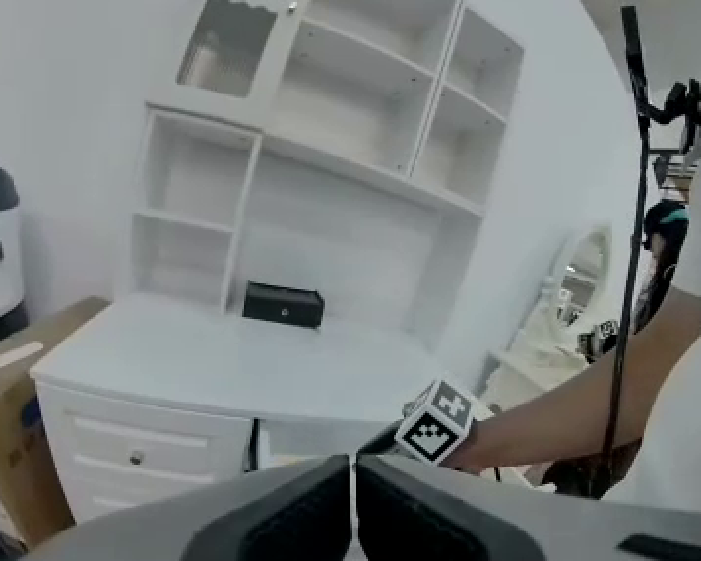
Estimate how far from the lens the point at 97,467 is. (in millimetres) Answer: 389
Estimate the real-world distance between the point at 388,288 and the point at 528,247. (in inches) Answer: 27.7
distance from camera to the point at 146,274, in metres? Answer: 0.794
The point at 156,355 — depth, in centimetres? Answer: 51.0
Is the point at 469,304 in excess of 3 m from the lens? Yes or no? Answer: no
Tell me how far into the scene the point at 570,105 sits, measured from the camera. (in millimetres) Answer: 1117
